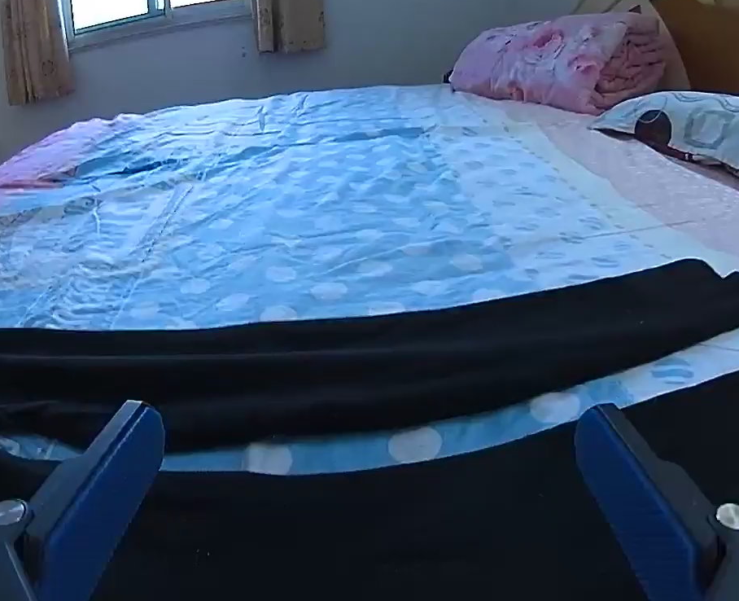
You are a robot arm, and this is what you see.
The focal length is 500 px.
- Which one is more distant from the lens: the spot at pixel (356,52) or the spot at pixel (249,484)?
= spot at pixel (356,52)
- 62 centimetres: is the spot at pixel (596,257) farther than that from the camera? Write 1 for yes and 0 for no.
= 0
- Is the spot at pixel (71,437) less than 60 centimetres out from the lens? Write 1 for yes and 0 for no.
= 1
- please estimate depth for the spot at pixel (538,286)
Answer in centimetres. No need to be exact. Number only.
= 42
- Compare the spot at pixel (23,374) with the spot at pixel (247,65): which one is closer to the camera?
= spot at pixel (23,374)
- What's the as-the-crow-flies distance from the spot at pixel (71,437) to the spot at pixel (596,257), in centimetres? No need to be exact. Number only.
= 48
